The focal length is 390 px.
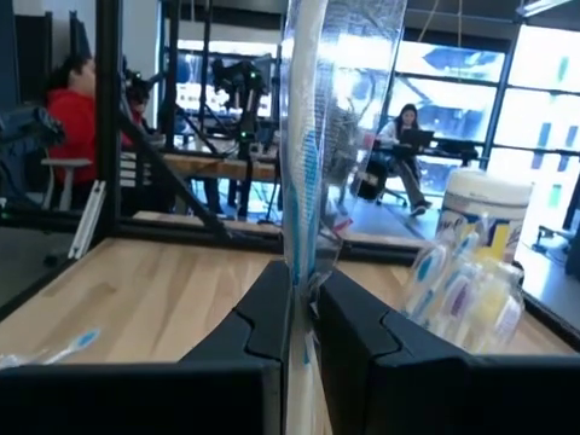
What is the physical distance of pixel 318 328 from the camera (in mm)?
92

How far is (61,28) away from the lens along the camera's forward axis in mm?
3230

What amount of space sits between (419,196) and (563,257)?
51.30 inches

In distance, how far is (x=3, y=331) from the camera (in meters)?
0.417

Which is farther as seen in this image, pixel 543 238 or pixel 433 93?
pixel 433 93

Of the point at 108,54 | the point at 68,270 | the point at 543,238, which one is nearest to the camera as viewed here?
the point at 68,270

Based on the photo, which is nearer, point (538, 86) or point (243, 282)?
point (243, 282)

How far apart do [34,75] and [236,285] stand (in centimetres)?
360.5

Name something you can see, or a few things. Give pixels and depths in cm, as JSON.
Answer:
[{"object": "handle", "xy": [301, 284], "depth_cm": 9.8}, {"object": "wrapped toothbrush", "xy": [303, 133], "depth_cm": 10.2}]

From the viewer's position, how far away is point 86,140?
191.6 cm

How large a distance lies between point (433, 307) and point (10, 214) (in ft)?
2.550

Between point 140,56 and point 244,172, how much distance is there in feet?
7.677

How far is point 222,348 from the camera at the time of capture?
0.201 feet

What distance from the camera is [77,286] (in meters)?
0.529

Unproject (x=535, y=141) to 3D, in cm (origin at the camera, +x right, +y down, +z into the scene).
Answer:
(273.2, -84.2, 449.3)

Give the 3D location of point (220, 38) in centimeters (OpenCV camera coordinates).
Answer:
(-70.5, -181.2, 390.9)

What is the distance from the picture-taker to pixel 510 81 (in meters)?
4.359

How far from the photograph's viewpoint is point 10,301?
1.552 ft
